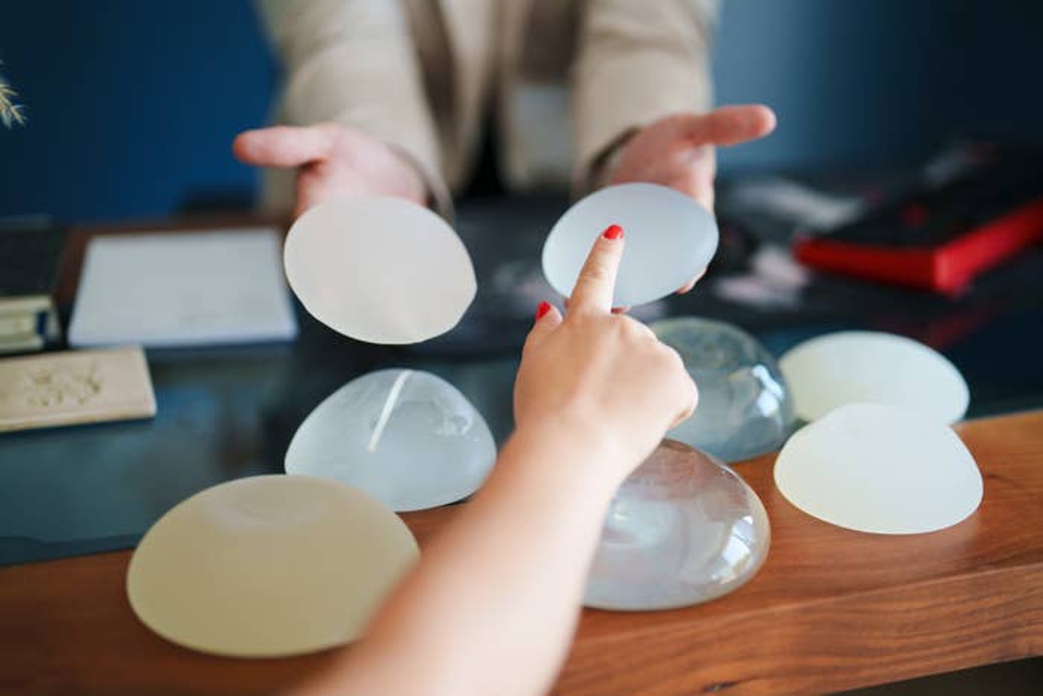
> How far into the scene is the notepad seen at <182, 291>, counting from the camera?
105.0 cm.
